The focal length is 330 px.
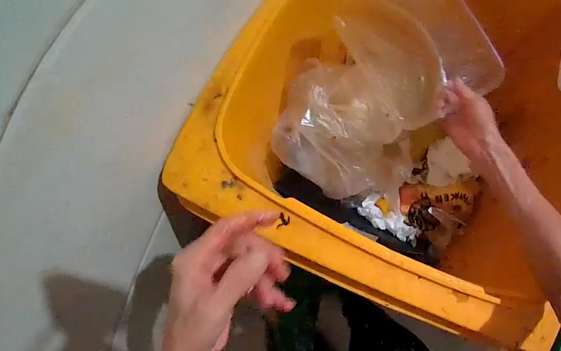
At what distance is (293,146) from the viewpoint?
24.23 inches

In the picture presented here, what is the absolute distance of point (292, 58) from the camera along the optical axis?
0.543 meters

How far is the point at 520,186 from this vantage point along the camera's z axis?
309 mm

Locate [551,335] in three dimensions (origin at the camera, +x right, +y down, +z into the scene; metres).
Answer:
(0.356, 0.209, 0.284)

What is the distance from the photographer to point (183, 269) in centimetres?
22.4

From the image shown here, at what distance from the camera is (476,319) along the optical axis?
30.9cm

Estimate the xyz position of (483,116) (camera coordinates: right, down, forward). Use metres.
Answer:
(0.254, -0.083, 0.355)

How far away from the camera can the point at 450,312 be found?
31.5 centimetres

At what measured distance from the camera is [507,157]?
33.0 cm

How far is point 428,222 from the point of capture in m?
0.746

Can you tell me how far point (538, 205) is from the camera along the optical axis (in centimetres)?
28.8

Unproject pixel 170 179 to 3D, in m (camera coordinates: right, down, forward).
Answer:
(-0.134, 0.002, 0.384)
